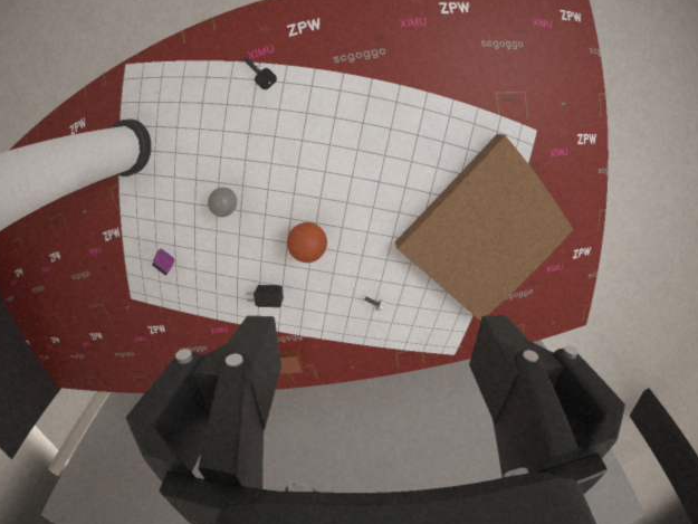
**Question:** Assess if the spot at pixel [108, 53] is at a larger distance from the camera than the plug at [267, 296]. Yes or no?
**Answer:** yes

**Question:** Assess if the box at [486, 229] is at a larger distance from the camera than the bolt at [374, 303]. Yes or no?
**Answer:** no

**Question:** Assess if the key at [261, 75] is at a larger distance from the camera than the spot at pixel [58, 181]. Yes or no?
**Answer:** yes

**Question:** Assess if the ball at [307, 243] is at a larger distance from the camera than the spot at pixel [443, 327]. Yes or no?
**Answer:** no

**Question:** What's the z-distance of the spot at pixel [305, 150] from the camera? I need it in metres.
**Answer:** 0.410

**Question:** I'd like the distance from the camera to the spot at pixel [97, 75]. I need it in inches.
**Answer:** 35.3

